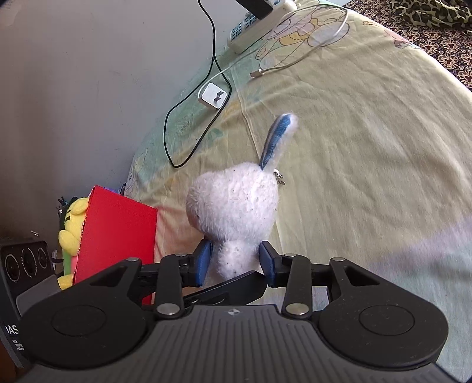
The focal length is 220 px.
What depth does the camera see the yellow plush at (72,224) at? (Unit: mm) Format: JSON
{"result_mm": 268}
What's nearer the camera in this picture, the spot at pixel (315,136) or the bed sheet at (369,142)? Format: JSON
{"result": "bed sheet at (369,142)"}
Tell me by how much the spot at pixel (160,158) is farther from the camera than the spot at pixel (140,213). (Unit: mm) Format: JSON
{"result_mm": 138}
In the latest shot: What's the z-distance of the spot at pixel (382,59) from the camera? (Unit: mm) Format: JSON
{"result_mm": 147}
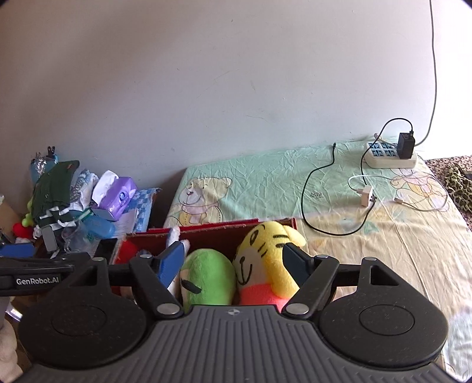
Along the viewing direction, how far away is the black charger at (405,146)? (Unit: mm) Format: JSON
{"result_mm": 434}
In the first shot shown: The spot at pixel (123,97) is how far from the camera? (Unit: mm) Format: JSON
{"result_mm": 584}
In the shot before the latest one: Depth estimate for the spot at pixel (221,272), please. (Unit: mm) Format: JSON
{"result_mm": 118}
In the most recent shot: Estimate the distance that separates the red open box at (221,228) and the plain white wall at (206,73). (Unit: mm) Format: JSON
{"result_mm": 430}
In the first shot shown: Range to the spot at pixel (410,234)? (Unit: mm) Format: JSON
{"result_mm": 101}
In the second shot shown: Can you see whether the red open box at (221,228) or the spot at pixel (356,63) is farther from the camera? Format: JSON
{"result": "spot at pixel (356,63)"}
